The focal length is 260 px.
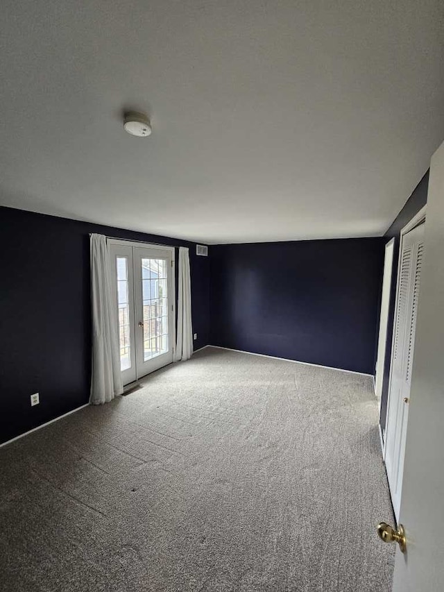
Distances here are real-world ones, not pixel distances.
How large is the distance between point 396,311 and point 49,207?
10.8 feet

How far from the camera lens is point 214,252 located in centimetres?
552

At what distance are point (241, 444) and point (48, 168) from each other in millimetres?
2696

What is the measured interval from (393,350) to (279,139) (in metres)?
2.06

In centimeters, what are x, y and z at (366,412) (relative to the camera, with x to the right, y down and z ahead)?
(175, 141, 309)

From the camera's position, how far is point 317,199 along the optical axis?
201 cm

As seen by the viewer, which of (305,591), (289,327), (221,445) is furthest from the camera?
(289,327)

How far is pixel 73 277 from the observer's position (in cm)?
303

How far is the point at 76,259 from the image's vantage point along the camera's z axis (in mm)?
3059

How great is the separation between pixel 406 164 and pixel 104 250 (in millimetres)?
3124

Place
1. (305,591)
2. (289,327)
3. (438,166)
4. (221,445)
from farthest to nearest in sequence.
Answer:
(289,327), (221,445), (305,591), (438,166)

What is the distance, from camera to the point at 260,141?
3.66 ft

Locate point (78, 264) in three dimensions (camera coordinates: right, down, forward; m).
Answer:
(-1.73, -0.38, 3.08)

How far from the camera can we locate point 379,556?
1517mm

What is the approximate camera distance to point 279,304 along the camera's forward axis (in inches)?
193

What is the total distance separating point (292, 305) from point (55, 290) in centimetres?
372

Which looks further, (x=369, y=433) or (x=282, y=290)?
(x=282, y=290)

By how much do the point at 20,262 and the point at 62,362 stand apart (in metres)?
1.19

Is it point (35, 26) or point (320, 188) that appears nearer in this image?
point (35, 26)

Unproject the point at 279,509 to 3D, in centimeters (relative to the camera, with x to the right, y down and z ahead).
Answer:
(41, 152, 183)

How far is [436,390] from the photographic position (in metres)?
0.63

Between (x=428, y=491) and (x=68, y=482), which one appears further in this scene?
(x=68, y=482)

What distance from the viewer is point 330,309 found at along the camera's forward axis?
4465mm
